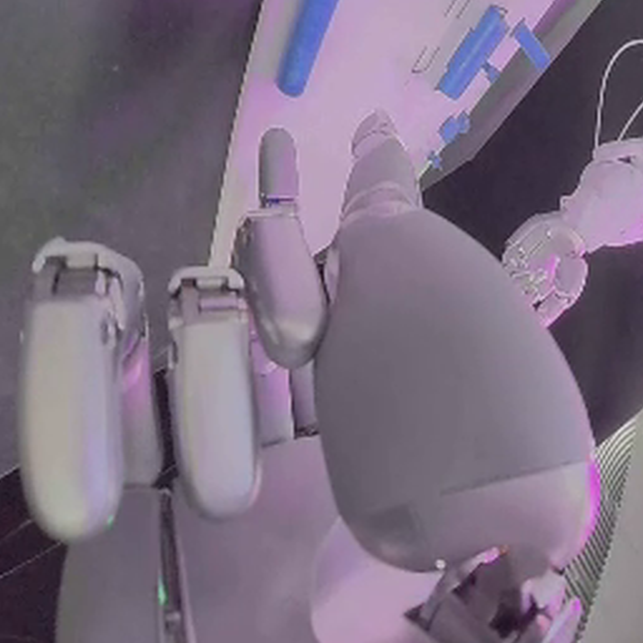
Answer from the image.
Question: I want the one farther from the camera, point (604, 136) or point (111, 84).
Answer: point (604, 136)

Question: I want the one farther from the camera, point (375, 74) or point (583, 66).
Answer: point (583, 66)

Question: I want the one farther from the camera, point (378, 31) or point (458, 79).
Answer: point (458, 79)

